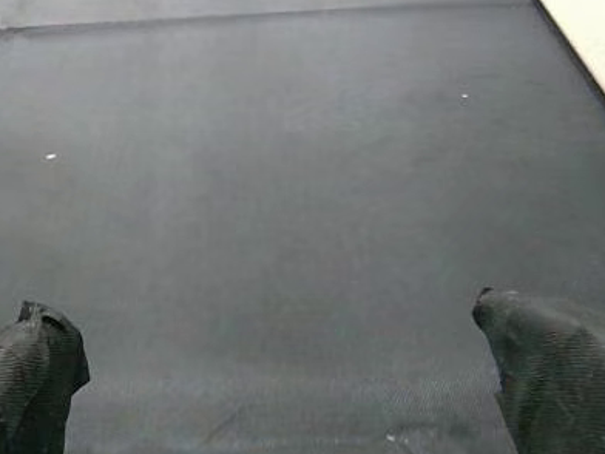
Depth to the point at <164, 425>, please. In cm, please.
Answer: Roughly 16.1 cm
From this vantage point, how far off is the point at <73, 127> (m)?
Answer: Roughly 0.288 m
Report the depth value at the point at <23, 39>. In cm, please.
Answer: Roughly 37.3 cm
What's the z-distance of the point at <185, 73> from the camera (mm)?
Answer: Roughly 329 mm
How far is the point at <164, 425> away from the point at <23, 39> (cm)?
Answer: Roughly 30.0 cm
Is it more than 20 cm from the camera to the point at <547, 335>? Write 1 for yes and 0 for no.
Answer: 0
